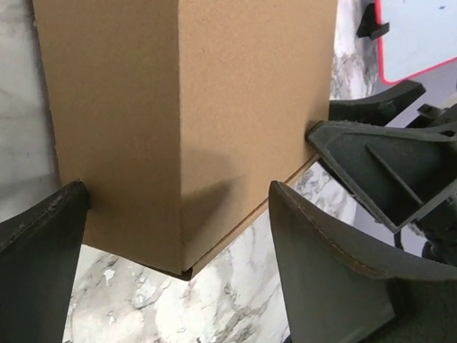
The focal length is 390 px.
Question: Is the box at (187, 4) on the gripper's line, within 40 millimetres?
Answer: no

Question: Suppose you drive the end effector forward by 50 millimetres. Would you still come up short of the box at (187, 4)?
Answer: no

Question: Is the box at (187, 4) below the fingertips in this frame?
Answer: no

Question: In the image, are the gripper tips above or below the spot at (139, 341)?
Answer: above

